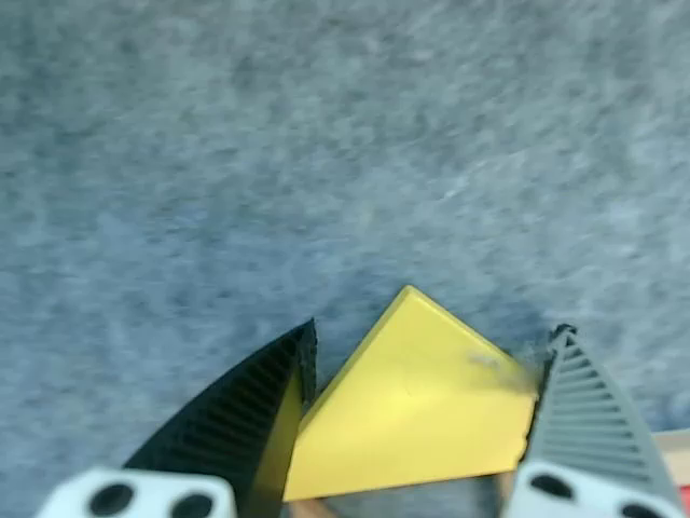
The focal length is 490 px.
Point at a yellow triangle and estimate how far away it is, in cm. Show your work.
Location: (427, 404)
Opposite edges: (332, 381), (464, 476)
Size in the image = √((464 - 332)² + (476 - 381)²) = 163 px
True size ≈ 4.1 cm
Depth = focal length · true size / size in the image = 490 · 4.1 / 163 = 12.3 cm
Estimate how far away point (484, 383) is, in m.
0.12
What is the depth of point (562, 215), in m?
0.11
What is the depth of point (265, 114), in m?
0.11
